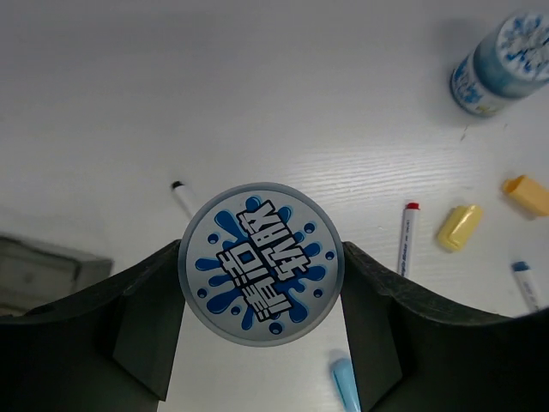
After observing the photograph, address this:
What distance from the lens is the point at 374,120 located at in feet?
1.09

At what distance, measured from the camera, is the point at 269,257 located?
12.5cm

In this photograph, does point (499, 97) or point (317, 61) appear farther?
point (317, 61)

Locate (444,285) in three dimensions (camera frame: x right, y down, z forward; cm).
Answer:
(15.8, 7.0, 31.5)

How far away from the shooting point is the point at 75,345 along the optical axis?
6.4 centimetres

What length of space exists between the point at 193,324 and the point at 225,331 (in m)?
0.21

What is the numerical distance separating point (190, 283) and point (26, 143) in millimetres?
315

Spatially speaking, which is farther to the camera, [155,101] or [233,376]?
[155,101]

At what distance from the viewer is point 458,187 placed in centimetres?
32.4

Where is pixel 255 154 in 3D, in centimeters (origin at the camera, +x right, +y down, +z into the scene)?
(-2.1, -5.6, 32.9)

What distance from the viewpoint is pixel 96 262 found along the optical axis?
12.52 inches

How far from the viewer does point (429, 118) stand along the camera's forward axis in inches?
13.05

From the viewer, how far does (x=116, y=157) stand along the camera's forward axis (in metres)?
0.33

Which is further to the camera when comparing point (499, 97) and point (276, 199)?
point (499, 97)

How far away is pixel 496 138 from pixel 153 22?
0.37 metres

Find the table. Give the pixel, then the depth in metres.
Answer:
(257, 86), 0.336 metres

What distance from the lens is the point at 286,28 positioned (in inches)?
13.48

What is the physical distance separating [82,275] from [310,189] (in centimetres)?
23.3
